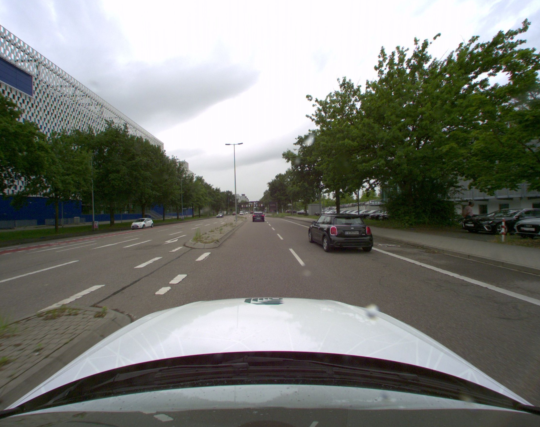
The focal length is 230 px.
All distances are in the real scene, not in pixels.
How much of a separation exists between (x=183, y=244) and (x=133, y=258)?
292 centimetres

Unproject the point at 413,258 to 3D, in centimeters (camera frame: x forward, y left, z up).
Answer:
(769, -454, -139)

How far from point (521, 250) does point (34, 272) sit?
15.0 meters

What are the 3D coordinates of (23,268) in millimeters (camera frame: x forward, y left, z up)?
(7527, 8259, -1805)

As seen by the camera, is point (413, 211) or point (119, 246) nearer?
point (119, 246)

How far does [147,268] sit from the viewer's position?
20.8 feet

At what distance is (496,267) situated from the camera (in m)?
6.52

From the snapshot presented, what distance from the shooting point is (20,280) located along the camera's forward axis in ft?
19.1

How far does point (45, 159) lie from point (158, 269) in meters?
19.8

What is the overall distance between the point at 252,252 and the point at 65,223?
51242 mm

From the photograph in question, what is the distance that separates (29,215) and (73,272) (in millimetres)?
44411

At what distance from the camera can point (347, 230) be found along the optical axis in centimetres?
799

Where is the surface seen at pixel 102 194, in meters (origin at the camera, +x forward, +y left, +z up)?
(37.13, 27.42, 3.11)

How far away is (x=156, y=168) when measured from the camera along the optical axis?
141ft

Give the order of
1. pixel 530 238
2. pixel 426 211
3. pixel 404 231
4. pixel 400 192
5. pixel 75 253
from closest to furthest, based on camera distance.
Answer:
pixel 530 238, pixel 75 253, pixel 404 231, pixel 426 211, pixel 400 192

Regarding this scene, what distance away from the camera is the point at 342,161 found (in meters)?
20.2

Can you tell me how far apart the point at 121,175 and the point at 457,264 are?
122 feet

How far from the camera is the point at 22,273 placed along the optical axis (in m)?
6.57

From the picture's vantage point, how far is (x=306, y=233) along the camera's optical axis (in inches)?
633

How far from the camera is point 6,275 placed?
21.3 feet

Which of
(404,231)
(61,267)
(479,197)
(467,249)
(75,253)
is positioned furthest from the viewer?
(479,197)

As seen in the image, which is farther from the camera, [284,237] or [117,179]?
[117,179]

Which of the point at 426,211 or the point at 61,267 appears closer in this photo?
the point at 61,267
